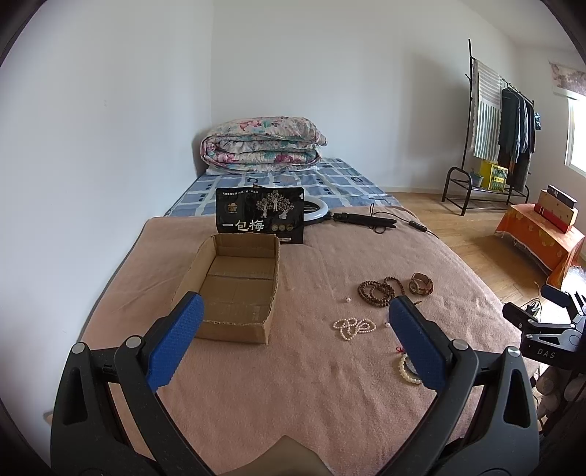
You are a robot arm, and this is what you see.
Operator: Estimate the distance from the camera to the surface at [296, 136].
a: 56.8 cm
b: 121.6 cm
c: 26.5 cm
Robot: b
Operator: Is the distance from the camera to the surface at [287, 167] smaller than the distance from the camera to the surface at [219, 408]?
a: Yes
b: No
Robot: b
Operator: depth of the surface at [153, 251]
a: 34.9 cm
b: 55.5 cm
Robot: b
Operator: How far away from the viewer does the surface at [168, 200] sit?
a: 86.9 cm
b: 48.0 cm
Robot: a
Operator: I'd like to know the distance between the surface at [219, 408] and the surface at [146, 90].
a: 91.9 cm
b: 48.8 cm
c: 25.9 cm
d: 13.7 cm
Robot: a
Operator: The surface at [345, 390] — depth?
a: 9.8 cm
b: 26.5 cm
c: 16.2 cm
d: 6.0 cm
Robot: b
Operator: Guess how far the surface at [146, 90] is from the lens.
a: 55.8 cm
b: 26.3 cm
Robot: a
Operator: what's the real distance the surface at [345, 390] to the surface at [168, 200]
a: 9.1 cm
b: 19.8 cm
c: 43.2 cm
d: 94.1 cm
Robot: d
